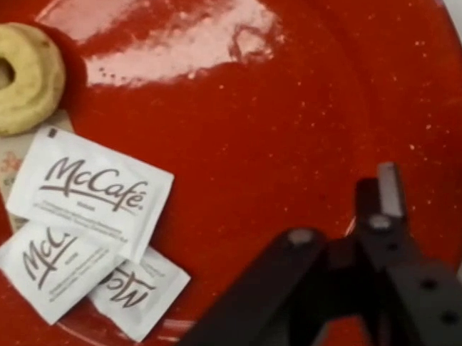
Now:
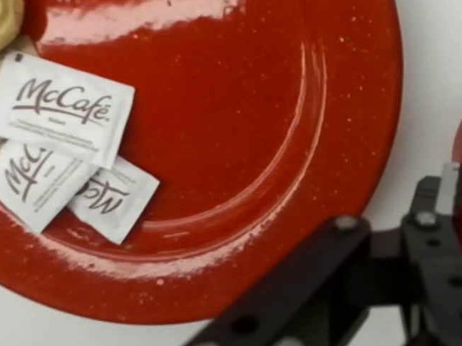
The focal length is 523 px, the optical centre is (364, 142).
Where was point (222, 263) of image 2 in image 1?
out of view
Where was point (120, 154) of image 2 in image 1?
[151, 246]
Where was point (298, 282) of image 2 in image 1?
on the gripper
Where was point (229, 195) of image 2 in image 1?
hidden
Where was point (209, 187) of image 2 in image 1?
hidden
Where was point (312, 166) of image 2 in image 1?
hidden
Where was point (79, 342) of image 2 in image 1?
out of view
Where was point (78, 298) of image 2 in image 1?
out of view
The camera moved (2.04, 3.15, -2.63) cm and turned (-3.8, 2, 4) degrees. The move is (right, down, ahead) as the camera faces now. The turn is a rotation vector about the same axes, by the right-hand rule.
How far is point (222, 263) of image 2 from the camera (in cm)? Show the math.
Same point in image 1: out of view, so can't triangulate
Depth ≈ 26.0 cm
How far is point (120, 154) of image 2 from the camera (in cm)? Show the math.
Same point in image 1: (151, 246)
Lens distortion: small
Corrected for the turn = (151, 246) rotated by (3.8, -2, -4) degrees = (139, 227)
Disparity in y = 227 - 154 = 73 px
Pixels from centre = 227 - 142 = 85 px
Depth = (focal length * move down - pixels from centre * move ahead) / disparity = (523 * 3.15 - 85 * (-2.63)) / 73 = (1647.45 - (-223.55)) / 73 = 1871 / 73 = 25.6 cm
